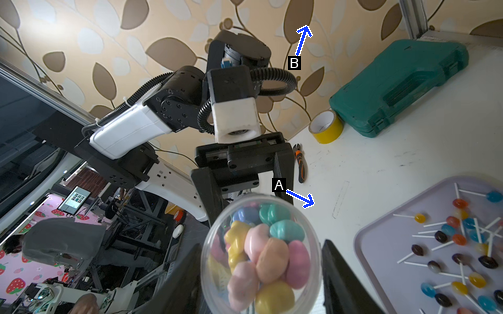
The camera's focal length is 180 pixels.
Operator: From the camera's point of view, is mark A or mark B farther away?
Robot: mark B
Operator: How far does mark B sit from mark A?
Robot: 48.7 cm
